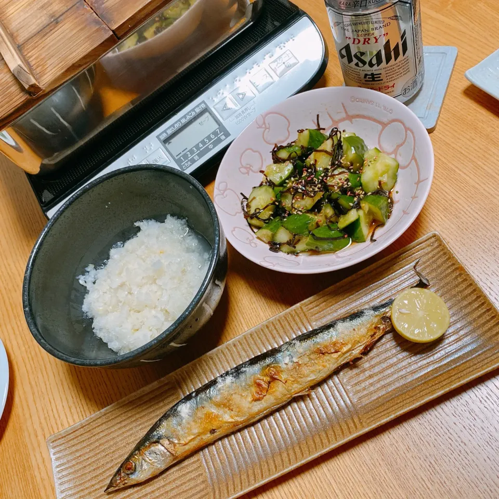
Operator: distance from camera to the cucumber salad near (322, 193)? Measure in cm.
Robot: Close to 50.6 centimetres.
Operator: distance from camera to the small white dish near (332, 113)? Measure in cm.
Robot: Close to 53.2 centimetres.
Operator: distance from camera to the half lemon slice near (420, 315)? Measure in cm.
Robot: Close to 45.8 centimetres.
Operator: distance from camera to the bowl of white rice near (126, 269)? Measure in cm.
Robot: Close to 51.1 centimetres.
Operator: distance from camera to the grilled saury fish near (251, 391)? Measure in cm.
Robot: Close to 47.1 centimetres.
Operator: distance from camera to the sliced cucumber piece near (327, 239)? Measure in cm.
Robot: Close to 48.5 centimetres.
